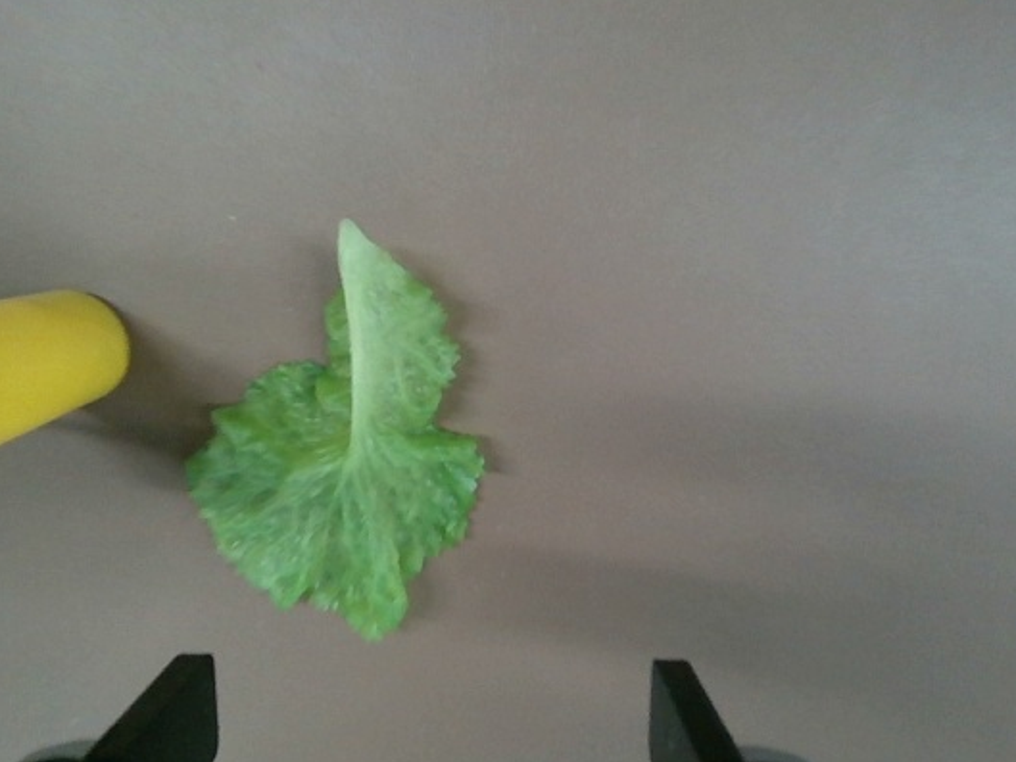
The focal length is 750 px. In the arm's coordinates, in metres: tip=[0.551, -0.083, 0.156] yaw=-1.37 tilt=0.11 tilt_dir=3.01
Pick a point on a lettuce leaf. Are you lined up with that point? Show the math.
Lettuce leaf: pixel (327, 484)
Spot straight below the gripper: (471, 472)
Error right in the picture: about -0.059 m
Error up in the picture: about -0.002 m
Picture right, in the arm's axes = (cos(yaw), sin(yaw)) = (cos(-1.37), sin(-1.37)) = (0.199, -0.980)
Picture up, in the arm's axes = (-sin(yaw), cos(yaw)) = (0.980, 0.199)
Move = error right * picture right + error up * picture up = -0.059 * (0.199, -0.980) + (-0.002) * (0.980, 0.199) = (-0.014, 0.057) m
Goal = tip + move = (0.551, -0.083) + (-0.014, 0.057) = (0.537, -0.026) m
Length of the move = sqrt((-0.014)^2 + 0.057^2) = 0.059 m
Lined up (within 0.02 m)? 0.059 >= 0.02, so no
